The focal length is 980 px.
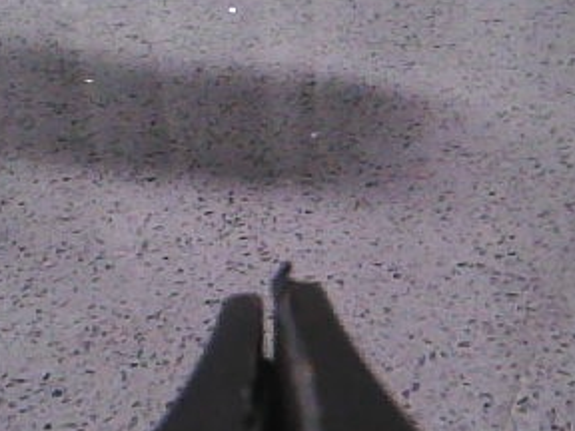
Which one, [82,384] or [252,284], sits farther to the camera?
[252,284]

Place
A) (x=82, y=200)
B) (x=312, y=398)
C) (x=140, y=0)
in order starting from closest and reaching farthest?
(x=312, y=398)
(x=82, y=200)
(x=140, y=0)

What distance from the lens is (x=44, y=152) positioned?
1.276 feet

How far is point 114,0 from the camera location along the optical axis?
48.4 centimetres

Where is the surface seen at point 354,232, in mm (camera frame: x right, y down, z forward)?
(23, 6, 350)

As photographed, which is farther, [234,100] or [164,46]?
[164,46]

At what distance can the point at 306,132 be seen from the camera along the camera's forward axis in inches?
15.57

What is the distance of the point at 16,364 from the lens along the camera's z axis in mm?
309

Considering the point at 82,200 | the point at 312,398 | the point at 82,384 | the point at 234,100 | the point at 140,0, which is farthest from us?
the point at 140,0

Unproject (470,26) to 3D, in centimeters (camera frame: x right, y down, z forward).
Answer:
(8.5, -8.8, 45.5)

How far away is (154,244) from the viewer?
0.35 m

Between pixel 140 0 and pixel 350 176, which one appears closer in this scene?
pixel 350 176

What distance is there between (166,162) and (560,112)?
0.16 m

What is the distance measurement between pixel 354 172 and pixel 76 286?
0.368 ft

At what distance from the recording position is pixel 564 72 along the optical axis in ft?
1.39

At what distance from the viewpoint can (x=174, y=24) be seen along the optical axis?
464mm

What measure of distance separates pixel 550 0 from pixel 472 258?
0.19 m

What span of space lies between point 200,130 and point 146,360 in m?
0.12

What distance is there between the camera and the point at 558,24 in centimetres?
45.5

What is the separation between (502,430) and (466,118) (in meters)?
0.15

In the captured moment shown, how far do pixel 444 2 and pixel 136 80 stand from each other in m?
0.16

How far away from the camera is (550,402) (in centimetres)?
29.5

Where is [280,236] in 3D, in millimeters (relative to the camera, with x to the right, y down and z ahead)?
(-2, 7, 349)
